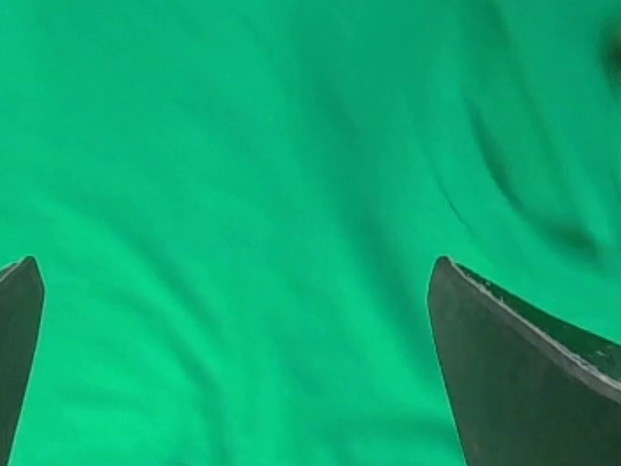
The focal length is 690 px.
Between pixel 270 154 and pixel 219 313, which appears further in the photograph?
pixel 219 313

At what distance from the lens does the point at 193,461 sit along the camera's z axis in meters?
0.31

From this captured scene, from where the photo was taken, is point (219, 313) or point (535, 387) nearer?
point (535, 387)

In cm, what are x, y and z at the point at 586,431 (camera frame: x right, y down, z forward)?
(3.3, 2.4, 8.8)

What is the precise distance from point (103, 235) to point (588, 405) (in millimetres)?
223

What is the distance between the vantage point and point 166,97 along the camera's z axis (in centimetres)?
25.3

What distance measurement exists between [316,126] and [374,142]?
2.2cm

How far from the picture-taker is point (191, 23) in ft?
0.80

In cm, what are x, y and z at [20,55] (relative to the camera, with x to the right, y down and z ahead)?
(-11.3, -6.9, 25.4)

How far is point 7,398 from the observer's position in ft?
0.41

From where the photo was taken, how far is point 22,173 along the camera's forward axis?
0.885ft

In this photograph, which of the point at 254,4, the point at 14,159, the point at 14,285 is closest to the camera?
the point at 14,285

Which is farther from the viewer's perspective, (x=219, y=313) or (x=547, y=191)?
(x=219, y=313)

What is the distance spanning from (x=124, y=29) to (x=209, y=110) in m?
0.04

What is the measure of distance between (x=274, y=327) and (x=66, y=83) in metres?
0.13

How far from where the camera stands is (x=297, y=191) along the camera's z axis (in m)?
0.26

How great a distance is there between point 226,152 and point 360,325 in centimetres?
8.8

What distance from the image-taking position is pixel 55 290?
28.6cm

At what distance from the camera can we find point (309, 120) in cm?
25.3

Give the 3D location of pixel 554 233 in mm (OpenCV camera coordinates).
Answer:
(88, 0, 259)

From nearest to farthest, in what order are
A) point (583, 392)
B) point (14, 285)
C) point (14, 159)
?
point (583, 392) → point (14, 285) → point (14, 159)

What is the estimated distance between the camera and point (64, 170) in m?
0.27
